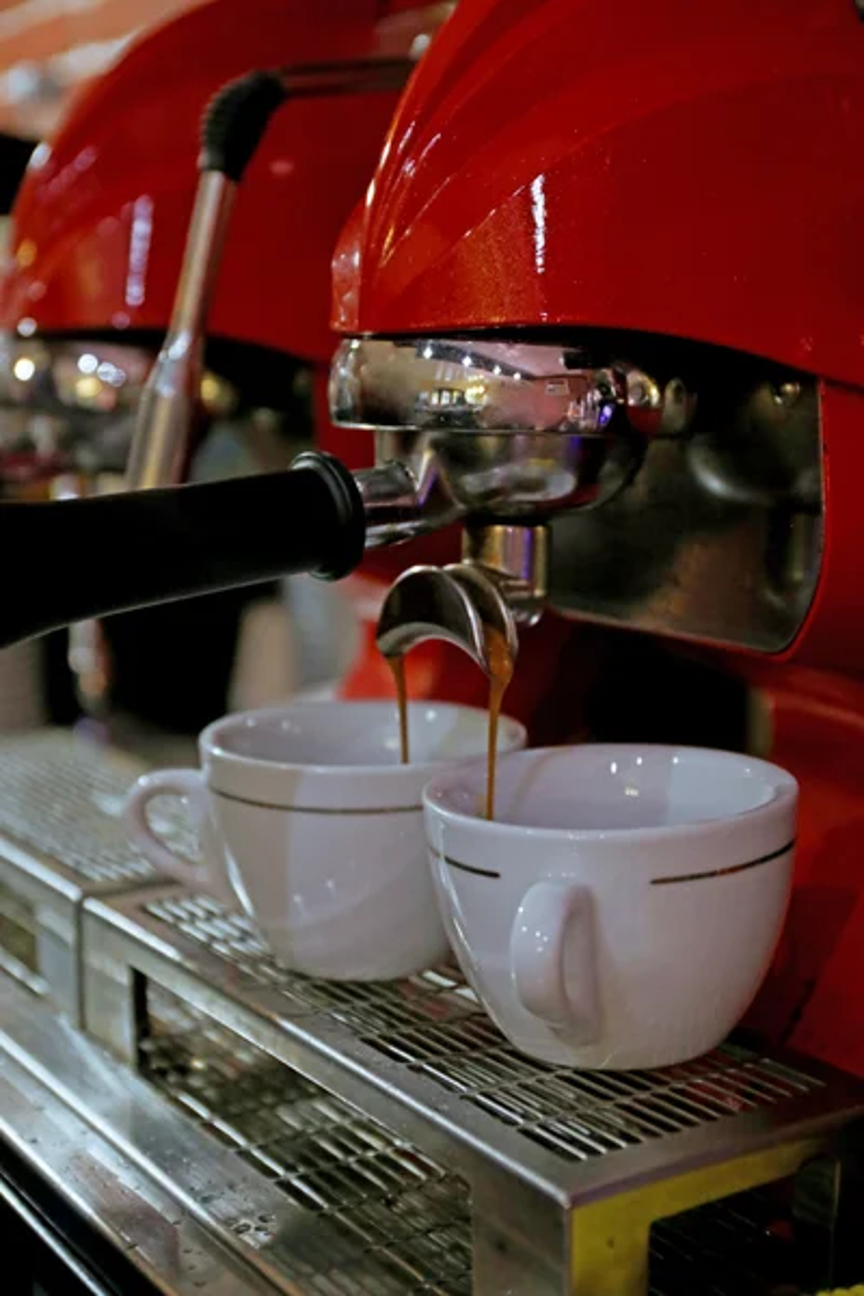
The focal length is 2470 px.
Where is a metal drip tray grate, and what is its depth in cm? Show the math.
Pixel: (491, 1065)
Endpoints: (147, 910), (808, 1091)
Apparent size = √((808 - 147)² + (1091 - 910)²) = 685 px
True size ≈ 17.1 cm
Distance from the camera = focal length · true size / apparent size = 2470 · 17.1 / 685 = 61.7 cm
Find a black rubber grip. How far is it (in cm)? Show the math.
Pixel: (238, 122)
Endpoints: (210, 169), (268, 72)
Apparent size = √((268 - 210)² + (169 - 72)²) = 113 px
True size ≈ 3.3 cm
Distance from the camera = focal length · true size / apparent size = 2470 · 3.3 / 113 = 72.1 cm
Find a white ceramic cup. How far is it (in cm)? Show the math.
Pixel: (318, 828)
Endpoints: (124, 815), (521, 746)
Apparent size = √((521 - 124)² + (815 - 746)²) = 403 px
True size ≈ 10.9 cm
Distance from the camera = focal length · true size / apparent size = 2470 · 10.9 / 403 = 66.8 cm
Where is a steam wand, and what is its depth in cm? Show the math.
Pixel: (208, 245)
Endpoints: (130, 487), (294, 68)
Apparent size = √((294 - 130)² + (487 - 68)²) = 450 px
True size ≈ 12.9 cm
Distance from the camera = focal length · true size / apparent size = 2470 · 12.9 / 450 = 70.8 cm
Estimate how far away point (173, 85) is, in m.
0.82
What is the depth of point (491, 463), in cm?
61.8
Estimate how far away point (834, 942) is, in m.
0.66
